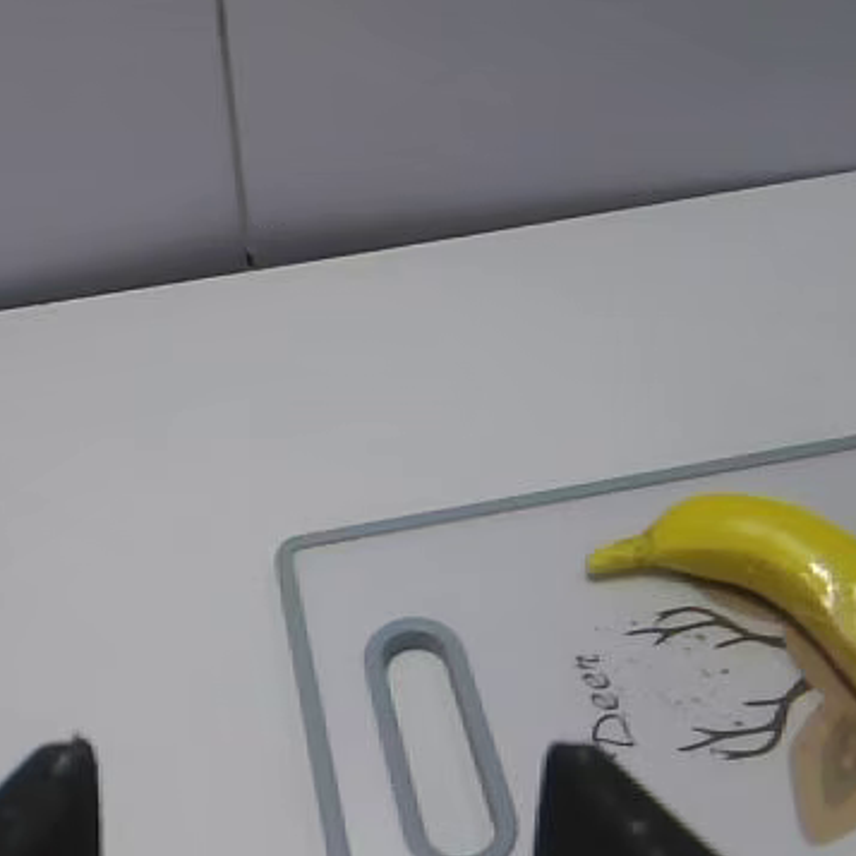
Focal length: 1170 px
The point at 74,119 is 10 cm above the table.
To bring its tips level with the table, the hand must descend 28 cm.
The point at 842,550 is 3 cm above the table.
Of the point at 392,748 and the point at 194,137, the point at 194,137 is higher.
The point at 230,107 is 10 cm above the table.
